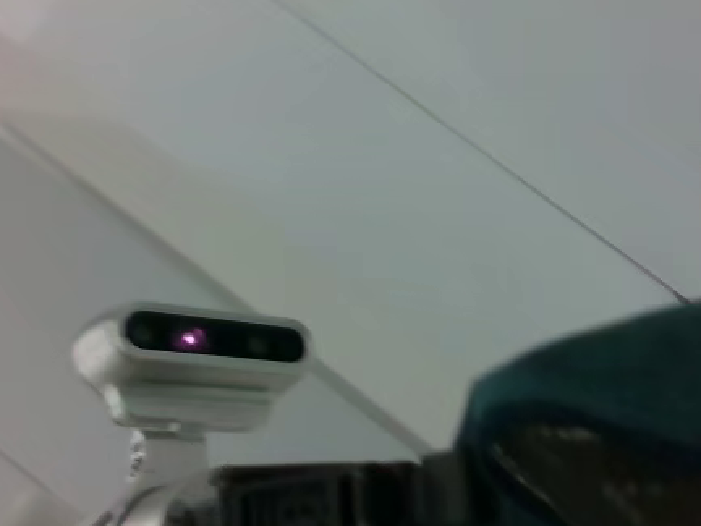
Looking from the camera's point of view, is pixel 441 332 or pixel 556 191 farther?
pixel 441 332

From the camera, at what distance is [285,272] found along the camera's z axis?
1045 millimetres

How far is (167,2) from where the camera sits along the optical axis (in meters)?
0.757

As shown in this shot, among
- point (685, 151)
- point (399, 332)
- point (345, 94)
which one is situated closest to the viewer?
point (685, 151)

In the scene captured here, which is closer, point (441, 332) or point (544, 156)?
point (544, 156)

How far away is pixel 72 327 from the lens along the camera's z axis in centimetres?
124.1

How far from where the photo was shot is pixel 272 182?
2.907 feet

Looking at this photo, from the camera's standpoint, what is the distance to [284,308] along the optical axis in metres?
1.115

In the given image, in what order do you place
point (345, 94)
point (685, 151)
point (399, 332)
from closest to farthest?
1. point (685, 151)
2. point (345, 94)
3. point (399, 332)

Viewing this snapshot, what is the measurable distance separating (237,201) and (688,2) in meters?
0.588

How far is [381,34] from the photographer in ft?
2.038

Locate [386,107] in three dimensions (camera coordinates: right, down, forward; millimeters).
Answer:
(25, -107, 680)

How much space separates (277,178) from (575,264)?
30.7 centimetres

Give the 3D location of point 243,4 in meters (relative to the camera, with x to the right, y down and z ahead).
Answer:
(-0.073, -0.178, 0.694)

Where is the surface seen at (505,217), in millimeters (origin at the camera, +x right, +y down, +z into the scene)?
(110, -32, 689)

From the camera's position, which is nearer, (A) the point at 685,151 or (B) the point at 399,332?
(A) the point at 685,151

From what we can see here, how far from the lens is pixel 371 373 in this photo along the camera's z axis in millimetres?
1132

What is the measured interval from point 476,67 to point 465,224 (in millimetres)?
171

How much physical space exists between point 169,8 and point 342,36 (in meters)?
0.180

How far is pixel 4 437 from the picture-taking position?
1218mm

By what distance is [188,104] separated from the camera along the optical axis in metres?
0.871

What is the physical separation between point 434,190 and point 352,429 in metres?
0.609

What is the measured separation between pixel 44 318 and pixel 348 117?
0.669m
